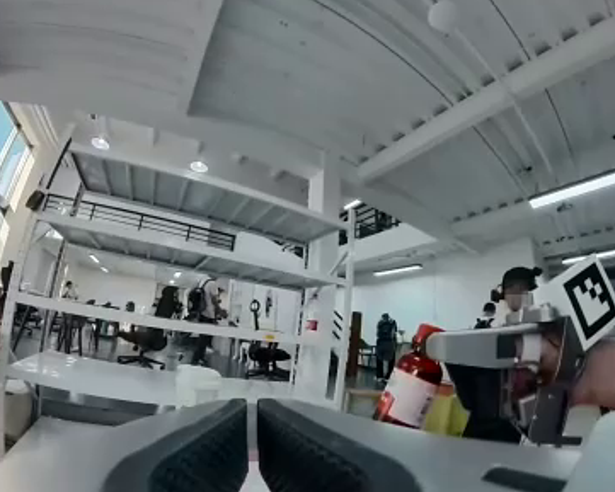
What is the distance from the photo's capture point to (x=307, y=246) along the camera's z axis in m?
2.453

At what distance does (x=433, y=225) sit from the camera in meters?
3.814

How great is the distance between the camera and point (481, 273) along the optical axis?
457.0cm

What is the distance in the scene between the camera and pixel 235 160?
7.668m

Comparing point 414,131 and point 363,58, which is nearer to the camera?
point 363,58

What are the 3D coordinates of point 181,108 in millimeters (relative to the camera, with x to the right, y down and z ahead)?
(-997, -1197, 1879)

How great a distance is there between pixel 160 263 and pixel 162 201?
0.463 m

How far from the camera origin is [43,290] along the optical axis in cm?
548.6

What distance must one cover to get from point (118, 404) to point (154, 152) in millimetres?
7367

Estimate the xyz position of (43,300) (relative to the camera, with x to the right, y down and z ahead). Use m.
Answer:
(-1.213, 0.228, 0.786)

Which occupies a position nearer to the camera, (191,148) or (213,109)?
(213,109)

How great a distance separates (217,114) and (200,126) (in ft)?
0.674

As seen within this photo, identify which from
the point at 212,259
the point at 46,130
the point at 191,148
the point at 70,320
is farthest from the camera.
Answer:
the point at 191,148

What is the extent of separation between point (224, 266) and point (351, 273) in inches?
35.65

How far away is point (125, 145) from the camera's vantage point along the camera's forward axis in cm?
635.3

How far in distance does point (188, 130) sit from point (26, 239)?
5.289ft

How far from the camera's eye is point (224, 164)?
24.512 ft

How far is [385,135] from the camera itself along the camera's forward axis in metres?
2.469

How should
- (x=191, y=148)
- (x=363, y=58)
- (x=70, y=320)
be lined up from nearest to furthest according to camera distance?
1. (x=363, y=58)
2. (x=70, y=320)
3. (x=191, y=148)

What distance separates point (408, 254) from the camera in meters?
5.444

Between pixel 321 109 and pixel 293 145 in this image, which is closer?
pixel 321 109

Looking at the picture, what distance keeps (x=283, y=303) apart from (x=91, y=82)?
452.9cm

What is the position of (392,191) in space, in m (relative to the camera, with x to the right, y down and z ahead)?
(1.081, -0.691, 3.292)
